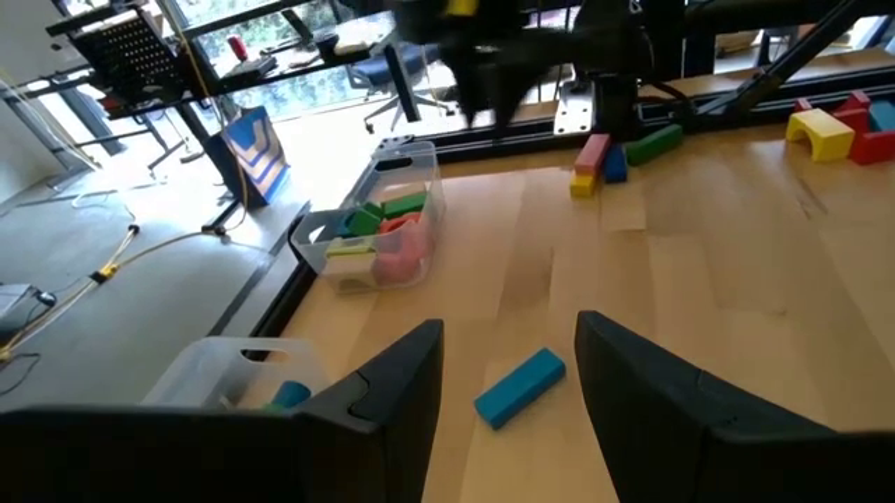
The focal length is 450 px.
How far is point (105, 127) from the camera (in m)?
3.710
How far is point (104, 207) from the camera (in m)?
3.524
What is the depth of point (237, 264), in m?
2.340
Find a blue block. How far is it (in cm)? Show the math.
Position in the image: (520, 384)
Edges: (481, 418), (558, 358)
Size in the image = sqrt((558 - 481)**2 + (418 - 358)**2) = 98 px
Real size ~ 7.8 cm
Distance from the camera = focal length * real size / size in the image = 450 * 7.8 / 98 = 35.8 cm
